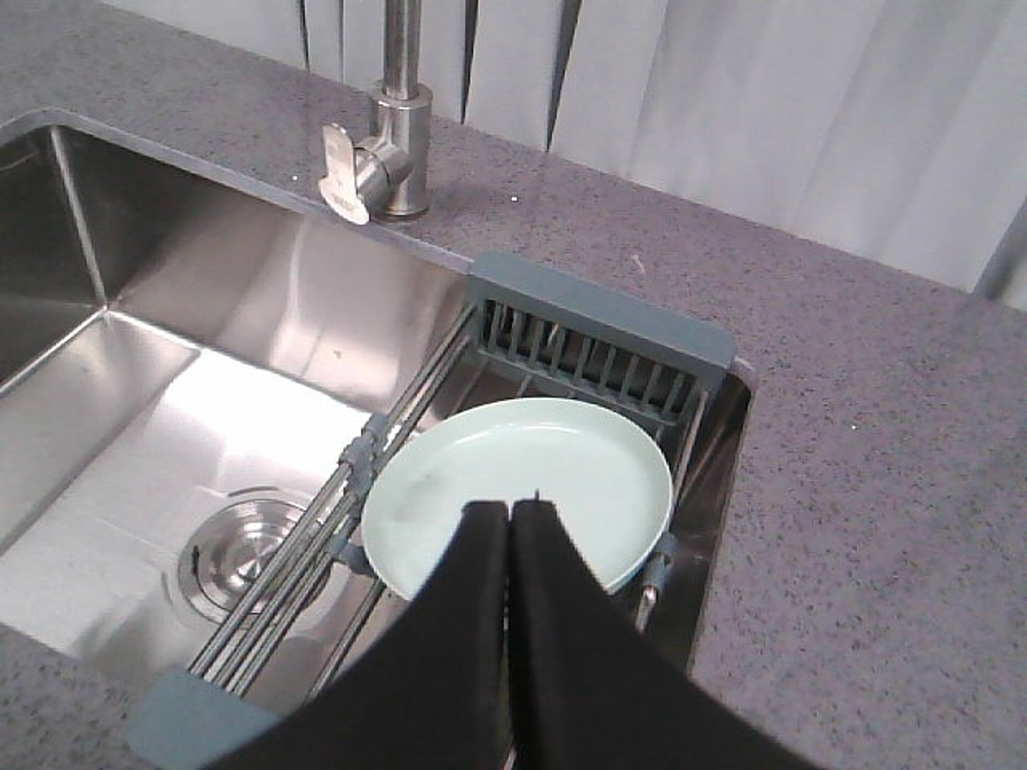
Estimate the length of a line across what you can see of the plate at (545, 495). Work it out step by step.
Real size ≈ 17.9 cm
Endpoints: (367, 501), (672, 491)
Size in pixels = √((672 - 367)² + (501 - 491)²) = 305 px
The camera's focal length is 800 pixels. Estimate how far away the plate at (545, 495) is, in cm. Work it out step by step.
Depth = focal length × real size / size in pixels = 800 × 17.9 / 305 = 47.0 cm
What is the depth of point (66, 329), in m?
0.70
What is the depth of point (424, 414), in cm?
54.7
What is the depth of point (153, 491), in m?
0.62
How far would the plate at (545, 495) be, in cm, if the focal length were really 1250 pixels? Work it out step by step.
Depth = focal length × real size / size in pixels = 1250 × 17.9 / 305 = 73.4 cm
